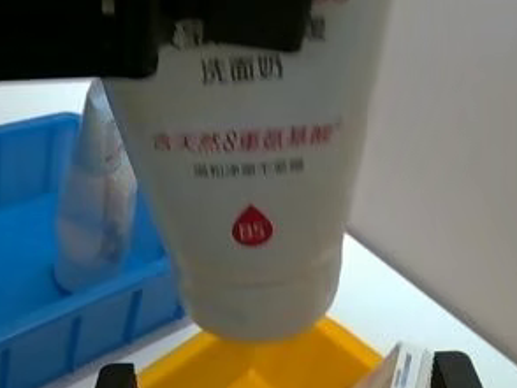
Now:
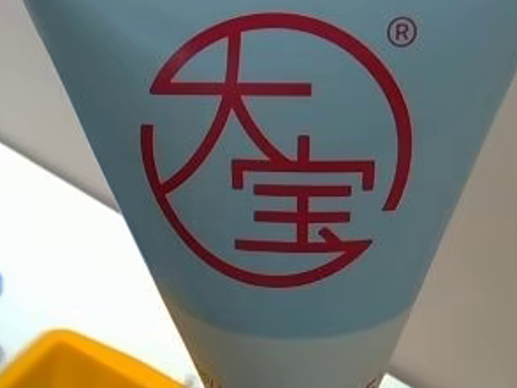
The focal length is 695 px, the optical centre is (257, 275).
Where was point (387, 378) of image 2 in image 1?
out of view
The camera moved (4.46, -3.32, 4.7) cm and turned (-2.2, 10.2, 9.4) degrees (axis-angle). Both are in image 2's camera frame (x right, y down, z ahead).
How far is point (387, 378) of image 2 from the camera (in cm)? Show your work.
Match in image 1: out of view, so can't triangulate
Estimated depth ≈ 52.9 cm
